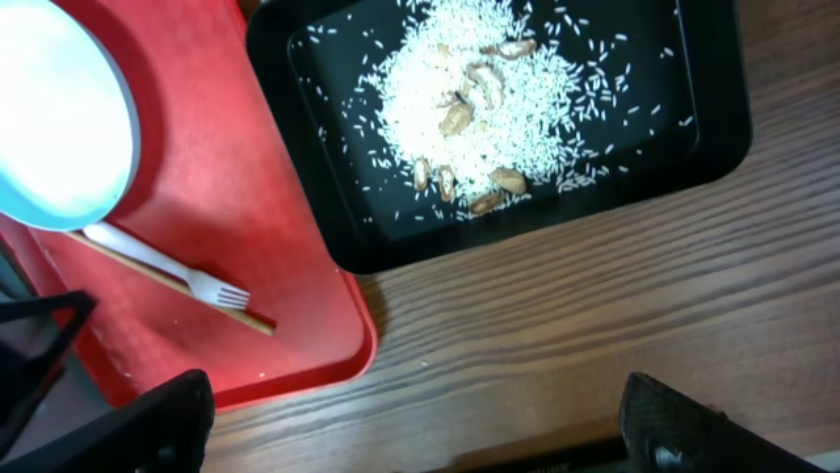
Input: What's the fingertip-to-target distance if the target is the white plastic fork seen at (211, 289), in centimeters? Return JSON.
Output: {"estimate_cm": 32.3}
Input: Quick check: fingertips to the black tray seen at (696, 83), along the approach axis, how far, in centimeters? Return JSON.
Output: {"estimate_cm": 21.0}
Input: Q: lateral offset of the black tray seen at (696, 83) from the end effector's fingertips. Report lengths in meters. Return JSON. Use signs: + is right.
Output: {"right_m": 0.175}
